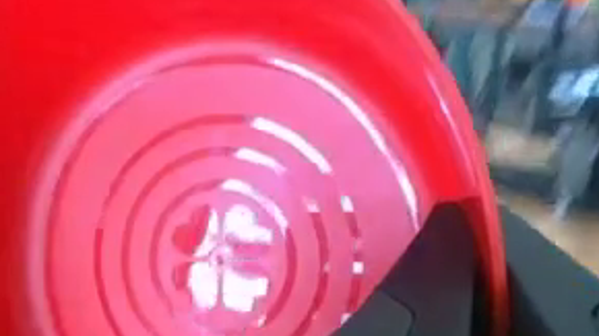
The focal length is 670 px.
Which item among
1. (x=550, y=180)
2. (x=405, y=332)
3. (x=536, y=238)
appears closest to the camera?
(x=405, y=332)

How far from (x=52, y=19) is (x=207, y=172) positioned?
43 millimetres

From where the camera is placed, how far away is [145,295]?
15.7 cm

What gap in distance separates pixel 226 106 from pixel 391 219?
44 mm

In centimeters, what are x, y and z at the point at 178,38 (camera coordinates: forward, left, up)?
(15.0, 2.5, 2.8)

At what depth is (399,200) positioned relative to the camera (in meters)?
0.143

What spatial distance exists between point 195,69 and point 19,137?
1.59 inches

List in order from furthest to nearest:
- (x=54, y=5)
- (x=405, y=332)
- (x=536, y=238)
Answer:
(x=54, y=5) > (x=536, y=238) > (x=405, y=332)

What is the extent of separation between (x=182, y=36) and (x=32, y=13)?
2.9 centimetres

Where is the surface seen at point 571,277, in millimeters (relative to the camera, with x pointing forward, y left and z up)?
(76, -32, -13)

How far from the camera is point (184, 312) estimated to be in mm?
155

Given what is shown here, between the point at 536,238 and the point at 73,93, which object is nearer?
the point at 536,238

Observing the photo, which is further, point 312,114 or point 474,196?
point 312,114

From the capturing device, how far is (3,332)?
15.7 centimetres

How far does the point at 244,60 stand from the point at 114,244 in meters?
0.050

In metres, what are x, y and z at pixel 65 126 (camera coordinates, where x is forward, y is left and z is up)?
(0.159, 0.051, 0.009)

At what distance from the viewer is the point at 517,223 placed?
9.7 centimetres

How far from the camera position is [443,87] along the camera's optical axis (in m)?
0.090

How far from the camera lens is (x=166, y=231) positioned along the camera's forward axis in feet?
0.512

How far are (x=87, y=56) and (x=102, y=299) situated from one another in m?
0.053

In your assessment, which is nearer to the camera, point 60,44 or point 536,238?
point 536,238

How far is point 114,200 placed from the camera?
0.520 ft

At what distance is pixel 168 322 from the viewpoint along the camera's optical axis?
0.511ft
